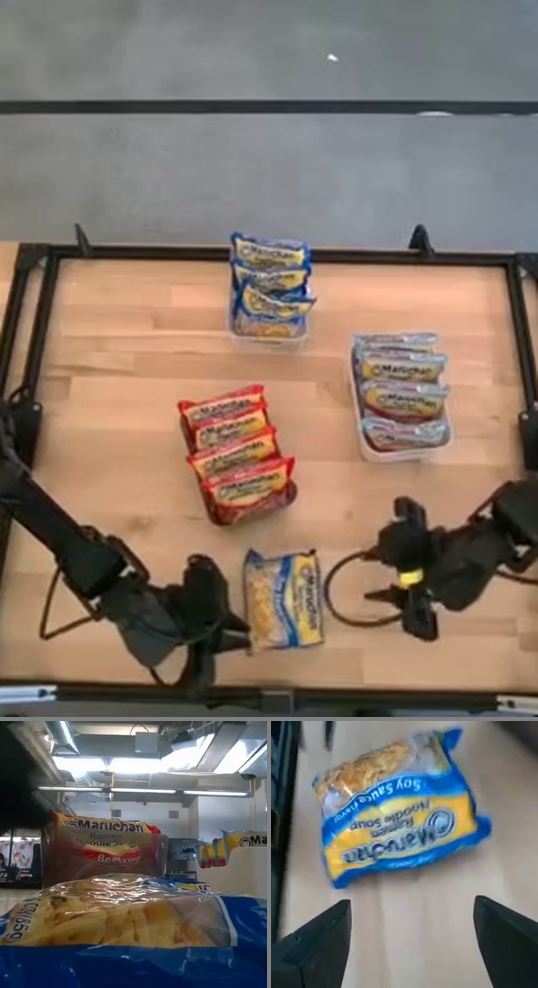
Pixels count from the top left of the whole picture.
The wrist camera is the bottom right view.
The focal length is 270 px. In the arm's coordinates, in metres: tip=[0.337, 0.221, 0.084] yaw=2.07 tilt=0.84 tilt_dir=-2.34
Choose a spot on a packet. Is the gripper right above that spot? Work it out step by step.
Packet: pixel (398, 811)
Going straight down, the gripper lands at: (438, 942)
Error right in the picture ≈ -0.017 m
Error up in the picture ≈ 0.087 m
Picture right, in the arm's axes = (cos(yaw), sin(yaw)) = (cos(2.07), sin(2.07)) = (-0.479, 0.878)
Picture up, in the arm's axes = (-sin(yaw), cos(yaw)) = (-0.878, -0.479)
Move = error right · picture right + error up · picture up = -0.017 · (-0.479, 0.878) + 0.087 · (-0.878, -0.479) = (-0.068, -0.057) m
Goal = tip + move = (0.337, 0.221) + (-0.068, -0.057) = (0.269, 0.164) m
Length of the move = √((-0.068)² + (-0.057)²) = 0.089 m
Lined up (within 0.02 m)? 0.089 ≥ 0.02, so no
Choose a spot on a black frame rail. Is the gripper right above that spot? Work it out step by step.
Black frame rail: pixel (285, 819)
Going straight down, the gripper lands at: (438, 942)
Error right in the picture ≈ -0.150 m
Error up in the picture ≈ 0.134 m
Picture right, in the arm's axes = (cos(yaw), sin(yaw)) = (cos(2.07), sin(2.07)) = (-0.479, 0.878)
Picture up, in the arm's axes = (-sin(yaw), cos(yaw)) = (-0.878, -0.479)
Move = error right · picture right + error up · picture up = -0.150 · (-0.479, 0.878) + 0.134 · (-0.878, -0.479) = (-0.046, -0.196) m
Goal = tip + move = (0.337, 0.221) + (-0.046, -0.196) = (0.291, 0.025) m
Length of the move = √((-0.046)² + (-0.196)²) = 0.201 m
Lined up (within 0.02 m)? 0.201 ≥ 0.02, so no
